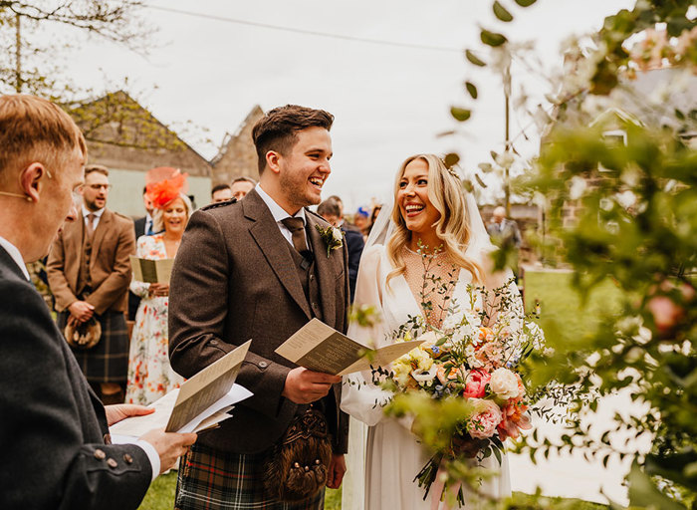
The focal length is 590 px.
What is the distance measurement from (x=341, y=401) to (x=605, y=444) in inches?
73.6

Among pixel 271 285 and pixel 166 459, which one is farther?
pixel 271 285

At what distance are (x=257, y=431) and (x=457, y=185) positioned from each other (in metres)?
1.67

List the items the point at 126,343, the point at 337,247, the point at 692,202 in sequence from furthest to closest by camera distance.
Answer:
the point at 126,343
the point at 337,247
the point at 692,202

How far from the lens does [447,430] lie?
47.9 inches

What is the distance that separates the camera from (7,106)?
4.58 ft

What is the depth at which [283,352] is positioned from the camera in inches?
73.2

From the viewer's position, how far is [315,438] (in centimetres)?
243

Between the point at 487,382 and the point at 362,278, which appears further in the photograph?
the point at 362,278

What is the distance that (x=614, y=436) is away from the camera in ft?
17.9

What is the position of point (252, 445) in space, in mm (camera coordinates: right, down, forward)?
(-374, 742, 2281)

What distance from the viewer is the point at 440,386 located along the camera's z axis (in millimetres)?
2277

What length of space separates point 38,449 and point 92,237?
4.43 m

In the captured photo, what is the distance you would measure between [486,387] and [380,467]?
862 millimetres

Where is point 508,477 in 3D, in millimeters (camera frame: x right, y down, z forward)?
(815, 1135, 2990)

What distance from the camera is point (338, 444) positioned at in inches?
104

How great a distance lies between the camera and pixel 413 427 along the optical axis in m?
2.28

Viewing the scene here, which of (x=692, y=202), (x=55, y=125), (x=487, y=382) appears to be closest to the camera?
(x=692, y=202)

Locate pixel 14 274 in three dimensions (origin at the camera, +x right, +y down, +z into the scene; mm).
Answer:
(-739, 43, 1298)

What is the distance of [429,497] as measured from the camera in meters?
2.73

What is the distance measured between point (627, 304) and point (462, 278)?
2433 millimetres

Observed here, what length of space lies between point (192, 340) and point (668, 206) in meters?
1.92

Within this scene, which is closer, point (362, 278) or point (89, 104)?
point (362, 278)
